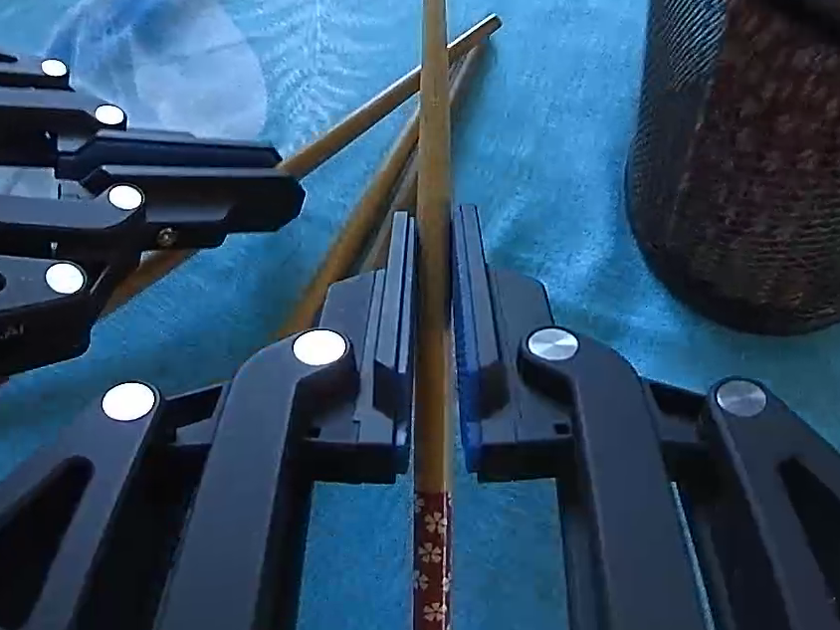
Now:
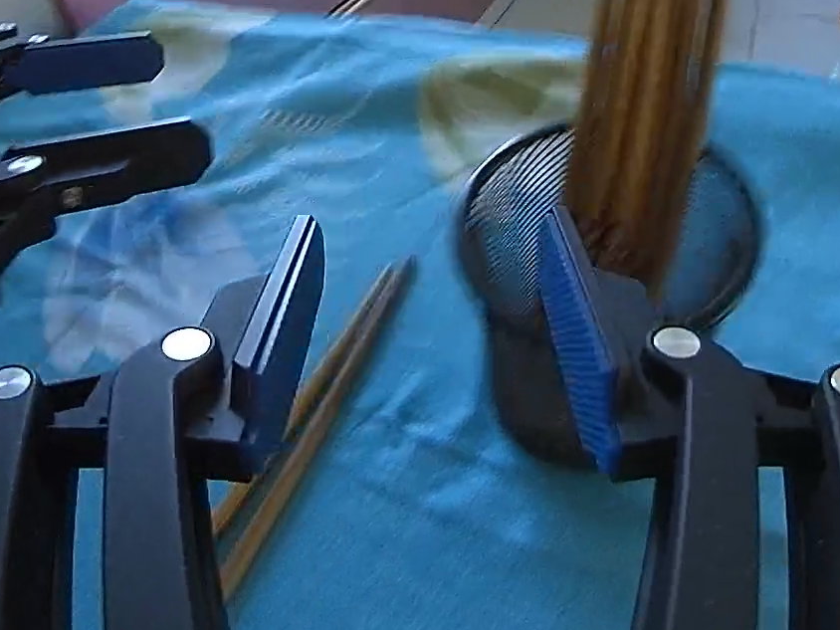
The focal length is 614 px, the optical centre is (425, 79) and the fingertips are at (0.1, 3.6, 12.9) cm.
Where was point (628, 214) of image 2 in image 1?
out of view
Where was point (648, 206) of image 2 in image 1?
out of view
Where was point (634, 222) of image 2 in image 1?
out of view
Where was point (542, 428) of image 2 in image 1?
[711, 278]
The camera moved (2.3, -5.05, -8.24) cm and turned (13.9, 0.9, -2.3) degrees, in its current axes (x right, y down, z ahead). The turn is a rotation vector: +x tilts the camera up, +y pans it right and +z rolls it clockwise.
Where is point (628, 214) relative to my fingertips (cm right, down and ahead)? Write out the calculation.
In image 1: out of view, so can't triangulate
Depth ≈ 17.7 cm
Right of the camera ≈ 6.2 cm
Down from the camera ≈ 4.1 cm
From the fingertips = (right, down, depth) - fingertips = (6.2, 4.1, 17.7) - (0.1, 3.6, 12.9) = (6.1, 0.5, 4.8) cm
Between the fingers? no
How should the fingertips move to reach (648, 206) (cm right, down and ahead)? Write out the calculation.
In image 1: out of view, so can't triangulate
Depth ≈ 17.6 cm
Right of the camera ≈ 6.8 cm
Down from the camera ≈ 3.9 cm
From the fingertips = (right, down, depth) - fingertips = (6.8, 3.9, 17.6) - (0.1, 3.6, 12.9) = (6.7, 0.3, 4.7) cm
Between the fingers? no
